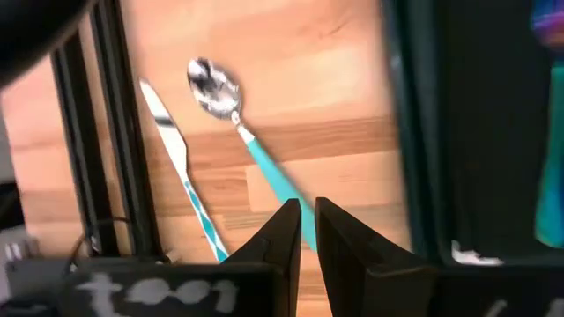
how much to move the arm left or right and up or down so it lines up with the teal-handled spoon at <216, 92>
71 mm left, 27 mm up
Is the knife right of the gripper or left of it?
left
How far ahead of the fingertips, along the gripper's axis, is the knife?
170 mm
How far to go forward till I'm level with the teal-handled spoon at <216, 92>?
162 mm
